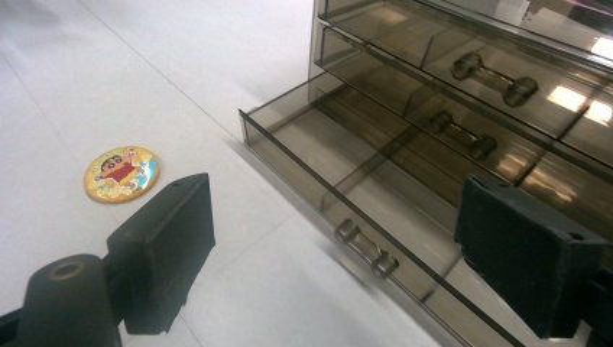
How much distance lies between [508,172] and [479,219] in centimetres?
9.3

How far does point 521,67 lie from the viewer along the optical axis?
0.131 meters

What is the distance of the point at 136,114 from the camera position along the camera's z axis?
0.239 m

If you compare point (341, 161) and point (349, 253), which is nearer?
point (349, 253)

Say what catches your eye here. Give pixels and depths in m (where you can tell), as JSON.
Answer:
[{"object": "bottom drawer", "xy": [340, 180], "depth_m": 0.205}, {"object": "small clear handle", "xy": [366, 247]}]

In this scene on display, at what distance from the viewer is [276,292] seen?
158mm

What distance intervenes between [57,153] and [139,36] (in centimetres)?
16.4

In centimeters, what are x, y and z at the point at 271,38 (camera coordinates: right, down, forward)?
(-3.6, -14.1, 32.7)

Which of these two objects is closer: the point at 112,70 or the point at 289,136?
the point at 289,136

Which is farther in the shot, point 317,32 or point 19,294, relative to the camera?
point 317,32

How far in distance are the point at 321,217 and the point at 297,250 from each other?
2.6 centimetres

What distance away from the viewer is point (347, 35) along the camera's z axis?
0.193 metres

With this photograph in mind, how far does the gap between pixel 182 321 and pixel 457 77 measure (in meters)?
0.172

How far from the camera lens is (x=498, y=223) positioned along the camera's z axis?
7.8 centimetres

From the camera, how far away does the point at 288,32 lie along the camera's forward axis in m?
0.339

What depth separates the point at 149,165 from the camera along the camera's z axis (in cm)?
20.0

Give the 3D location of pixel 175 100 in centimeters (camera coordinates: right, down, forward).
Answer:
(-10.5, -5.9, 25.3)

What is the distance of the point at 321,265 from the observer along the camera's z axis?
169mm
